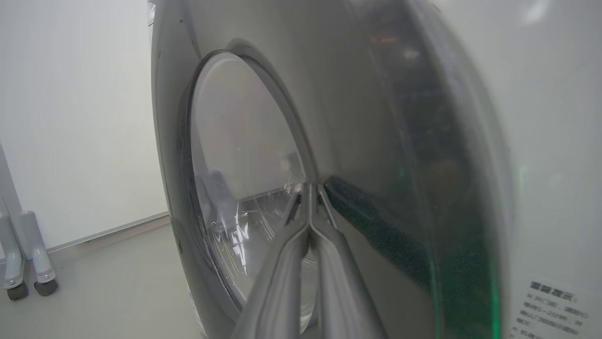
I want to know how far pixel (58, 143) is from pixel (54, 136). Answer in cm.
Around 2.8 cm.
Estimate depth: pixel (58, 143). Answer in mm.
Approximately 774 mm.
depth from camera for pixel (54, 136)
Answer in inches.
Roughly 30.1 in from the viewpoint.
